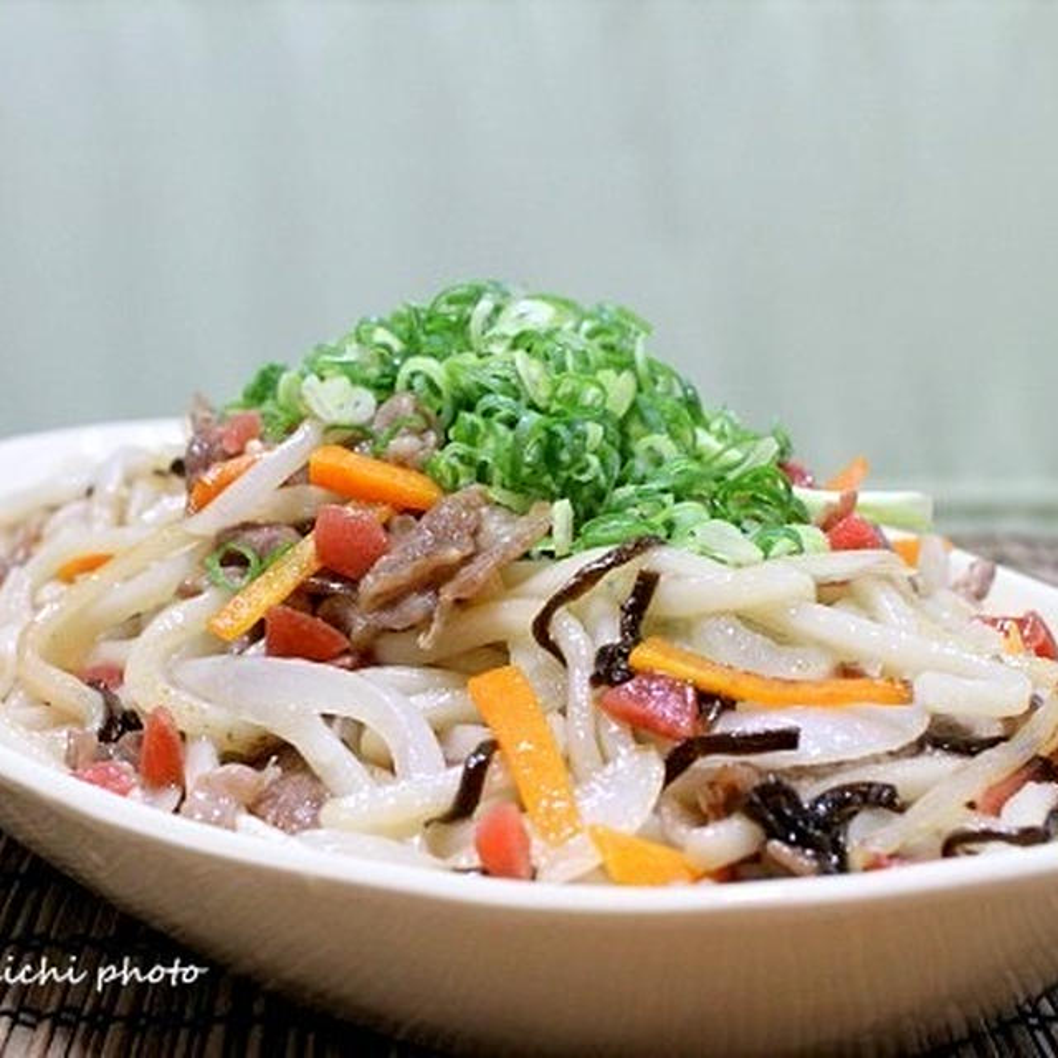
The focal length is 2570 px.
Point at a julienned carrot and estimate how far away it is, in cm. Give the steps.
Location: (764, 686)
Edge pixels: (629, 660), (910, 700)
Apparent size = √((910 − 629)² + (700 − 660)²) = 284 px
Actual size ≈ 4.4 cm
Depth = focal length × actual size / apparent size = 2570 × 4.4 / 284 = 39.8 cm
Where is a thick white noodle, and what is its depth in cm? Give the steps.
Location: (876, 642)
Edge pixels: (757, 612), (1005, 675)
Apparent size = √((1005 − 757)² + (675 − 612)²) = 256 px
Actual size ≈ 4.2 cm
Depth = focal length × actual size / apparent size = 2570 × 4.2 / 256 = 42.2 cm
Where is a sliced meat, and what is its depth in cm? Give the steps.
Location: (490, 557)
Edge pixels: (422, 643), (541, 503)
Apparent size = √((541 − 422)² + (643 − 503)²) = 184 px
Actual size ≈ 3.0 cm
Depth = focal length × actual size / apparent size = 2570 × 3.0 / 184 = 41.9 cm
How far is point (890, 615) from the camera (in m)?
0.43
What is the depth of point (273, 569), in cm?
43.3
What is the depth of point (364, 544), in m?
0.43
